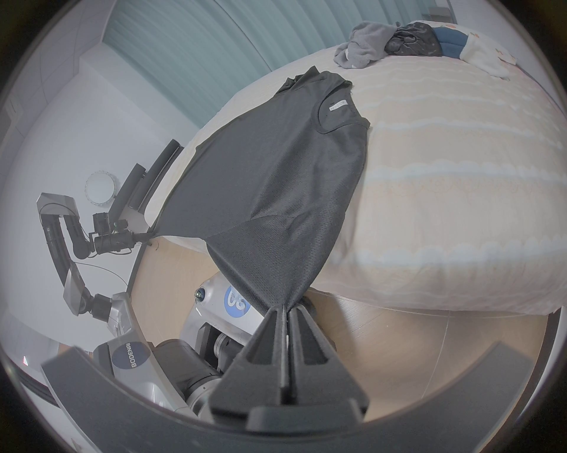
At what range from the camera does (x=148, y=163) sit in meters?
1.704

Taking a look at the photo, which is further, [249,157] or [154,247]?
[154,247]

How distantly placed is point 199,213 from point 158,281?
156.5 centimetres

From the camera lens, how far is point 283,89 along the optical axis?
350mm

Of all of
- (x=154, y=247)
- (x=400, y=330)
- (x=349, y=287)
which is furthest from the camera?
(x=154, y=247)

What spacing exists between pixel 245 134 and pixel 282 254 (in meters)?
0.307

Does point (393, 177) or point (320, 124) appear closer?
point (393, 177)

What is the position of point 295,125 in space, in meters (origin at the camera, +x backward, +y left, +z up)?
(-0.225, -0.021, 0.167)

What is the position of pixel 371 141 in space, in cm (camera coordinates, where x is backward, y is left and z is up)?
(-14.6, -10.0, 9.7)

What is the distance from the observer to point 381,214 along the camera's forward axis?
0.116 meters

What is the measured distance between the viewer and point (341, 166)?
0.464ft

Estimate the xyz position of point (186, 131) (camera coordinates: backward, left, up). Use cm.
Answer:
(-200.2, 158.2, 155.5)

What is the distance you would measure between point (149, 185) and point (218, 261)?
7.934ft

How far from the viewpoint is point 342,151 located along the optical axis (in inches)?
5.99

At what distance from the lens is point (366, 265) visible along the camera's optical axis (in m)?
0.123

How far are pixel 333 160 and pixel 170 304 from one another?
4.641ft

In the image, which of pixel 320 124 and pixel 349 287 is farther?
pixel 320 124

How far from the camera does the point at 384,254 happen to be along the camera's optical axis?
4.39 inches

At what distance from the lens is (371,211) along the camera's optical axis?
0.121 meters

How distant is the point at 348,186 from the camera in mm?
128

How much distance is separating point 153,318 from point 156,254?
77.1cm

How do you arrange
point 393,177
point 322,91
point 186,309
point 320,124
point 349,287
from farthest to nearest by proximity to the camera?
point 186,309
point 322,91
point 320,124
point 349,287
point 393,177

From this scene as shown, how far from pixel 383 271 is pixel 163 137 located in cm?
288.7
